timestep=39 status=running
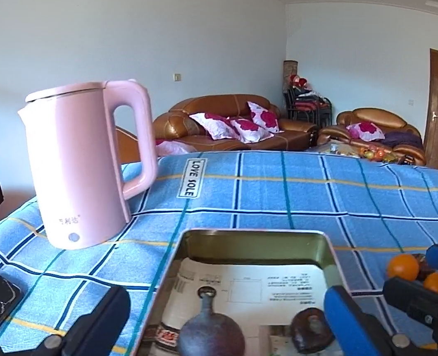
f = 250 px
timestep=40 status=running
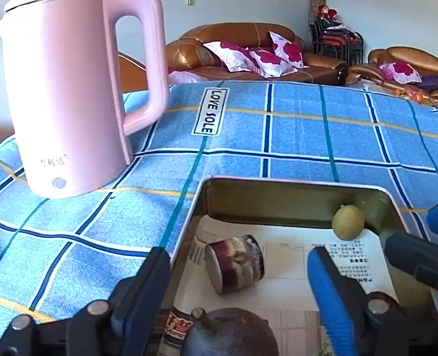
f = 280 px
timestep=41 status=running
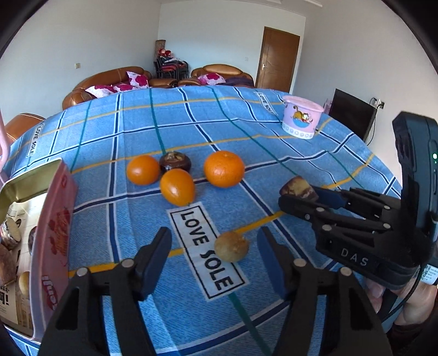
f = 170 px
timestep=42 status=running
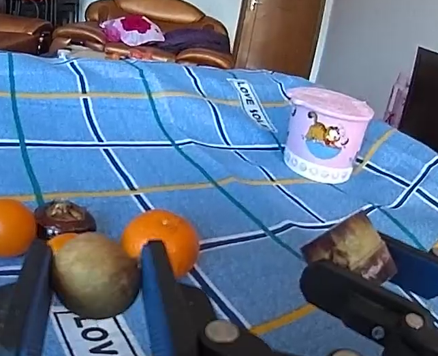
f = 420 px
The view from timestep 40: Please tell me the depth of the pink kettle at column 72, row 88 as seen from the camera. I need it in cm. 23.4 centimetres.
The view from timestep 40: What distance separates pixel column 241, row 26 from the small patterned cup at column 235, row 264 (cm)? 299.3 centimetres.
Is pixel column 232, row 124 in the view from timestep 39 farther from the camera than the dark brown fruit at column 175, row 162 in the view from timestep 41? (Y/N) Y.
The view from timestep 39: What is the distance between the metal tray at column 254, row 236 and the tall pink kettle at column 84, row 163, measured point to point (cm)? 22.4 centimetres.
